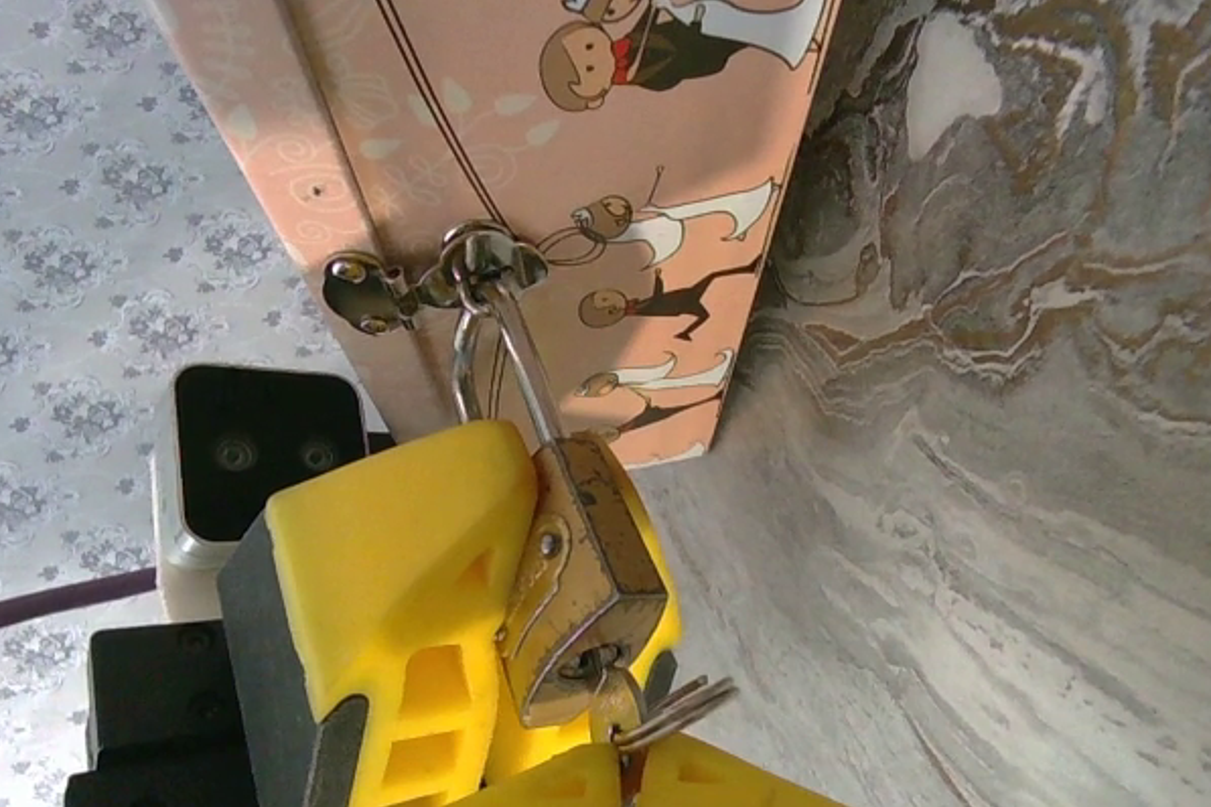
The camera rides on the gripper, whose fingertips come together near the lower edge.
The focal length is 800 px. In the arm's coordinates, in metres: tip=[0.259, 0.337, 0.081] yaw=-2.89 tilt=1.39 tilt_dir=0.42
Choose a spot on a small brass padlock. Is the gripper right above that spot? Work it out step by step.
Small brass padlock: pixel (589, 576)
Spot straight below the gripper: (1091, 693)
Gap right in the picture ≈ -0.013 m
Gap up in the picture ≈ 0.021 m
Picture right, in the arm's axes = (cos(yaw), sin(yaw)) = (cos(-2.89), sin(-2.89)) = (-0.969, -0.249)
Picture up, in the arm's axes = (-sin(yaw), cos(yaw)) = (0.249, -0.969)
Move = gap right × picture right + gap up × picture up = -0.013 × (-0.969, -0.249) + 0.021 × (0.249, -0.969) = (0.018, -0.017) m
Target = tip + move = (0.259, 0.337) + (0.018, -0.017) = (0.277, 0.320) m
Length of the move = √(0.018² + (-0.017)²) = 0.025 m
Lined up (within 0.02 m)? 0.025 ≥ 0.02, so no
